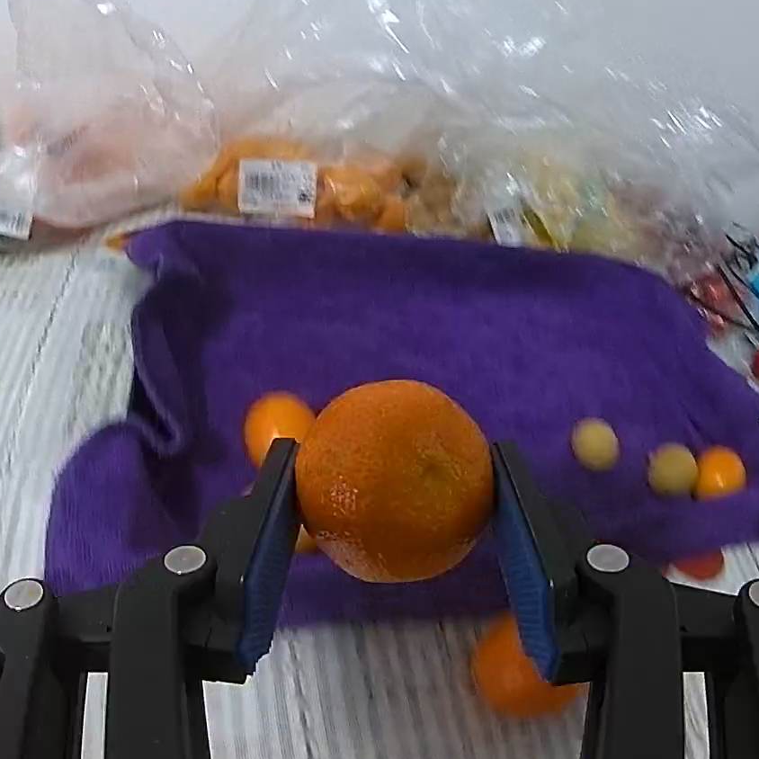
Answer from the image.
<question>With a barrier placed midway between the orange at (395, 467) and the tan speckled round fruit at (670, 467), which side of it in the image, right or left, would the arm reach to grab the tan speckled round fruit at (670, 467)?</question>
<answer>right</answer>
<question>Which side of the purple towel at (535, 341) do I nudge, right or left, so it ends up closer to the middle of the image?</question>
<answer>right</answer>
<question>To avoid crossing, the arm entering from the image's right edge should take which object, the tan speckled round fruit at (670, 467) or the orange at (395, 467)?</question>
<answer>the tan speckled round fruit</answer>
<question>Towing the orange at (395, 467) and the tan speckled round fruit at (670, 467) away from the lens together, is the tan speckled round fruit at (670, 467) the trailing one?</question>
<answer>no</answer>
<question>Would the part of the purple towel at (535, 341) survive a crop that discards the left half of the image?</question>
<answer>yes</answer>
